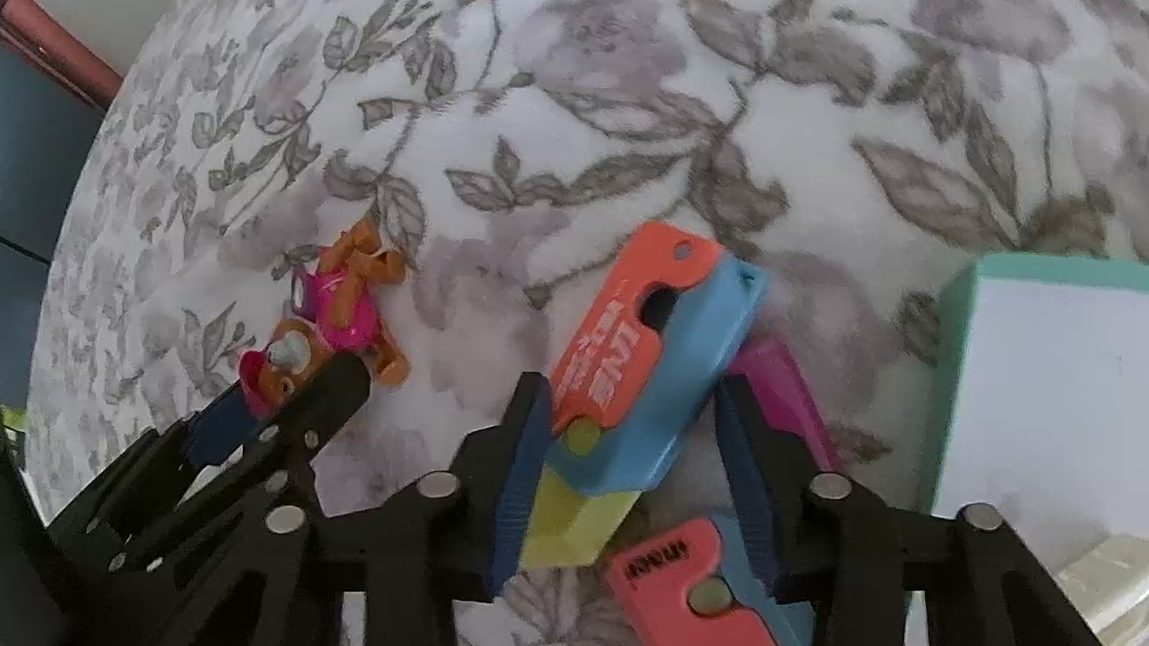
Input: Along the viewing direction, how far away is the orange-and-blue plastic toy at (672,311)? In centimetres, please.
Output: 12.4 centimetres.
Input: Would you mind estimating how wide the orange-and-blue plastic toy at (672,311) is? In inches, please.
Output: 1.4 inches.
